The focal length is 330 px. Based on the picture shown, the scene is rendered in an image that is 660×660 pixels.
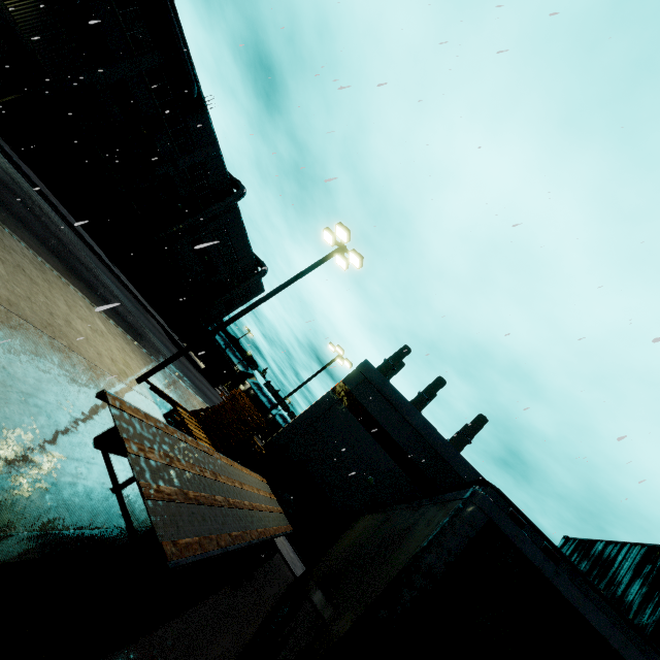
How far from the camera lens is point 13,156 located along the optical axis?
21656mm

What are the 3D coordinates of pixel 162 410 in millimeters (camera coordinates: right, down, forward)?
(-6252, 3020, 12312)

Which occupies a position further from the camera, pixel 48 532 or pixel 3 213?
pixel 3 213

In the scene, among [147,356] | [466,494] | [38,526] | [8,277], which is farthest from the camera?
[147,356]

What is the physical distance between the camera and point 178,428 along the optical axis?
11.7 metres

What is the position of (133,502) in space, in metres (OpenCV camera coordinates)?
(-3.64, 3.20, 6.11)

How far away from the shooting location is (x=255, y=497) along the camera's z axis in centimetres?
887

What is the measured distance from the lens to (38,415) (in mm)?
5289

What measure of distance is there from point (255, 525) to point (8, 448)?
4.66 metres

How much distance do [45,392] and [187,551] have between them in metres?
4.47

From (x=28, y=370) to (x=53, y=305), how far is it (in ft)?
14.3

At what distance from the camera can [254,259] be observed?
47906 millimetres

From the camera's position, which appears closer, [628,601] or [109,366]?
[628,601]

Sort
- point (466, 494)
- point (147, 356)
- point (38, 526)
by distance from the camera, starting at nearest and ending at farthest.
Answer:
point (466, 494) < point (38, 526) < point (147, 356)

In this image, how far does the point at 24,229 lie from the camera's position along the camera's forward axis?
1307 cm

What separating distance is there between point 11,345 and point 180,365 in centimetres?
2577

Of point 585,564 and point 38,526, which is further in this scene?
point 585,564

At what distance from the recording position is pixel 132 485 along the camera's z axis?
6.52m

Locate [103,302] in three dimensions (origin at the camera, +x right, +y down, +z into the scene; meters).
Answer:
(-12.04, -1.45, 17.55)

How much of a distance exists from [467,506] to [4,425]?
19.0 ft

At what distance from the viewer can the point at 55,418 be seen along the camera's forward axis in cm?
565

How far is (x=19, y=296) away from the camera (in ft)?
25.0

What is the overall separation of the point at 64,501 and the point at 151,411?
689 cm
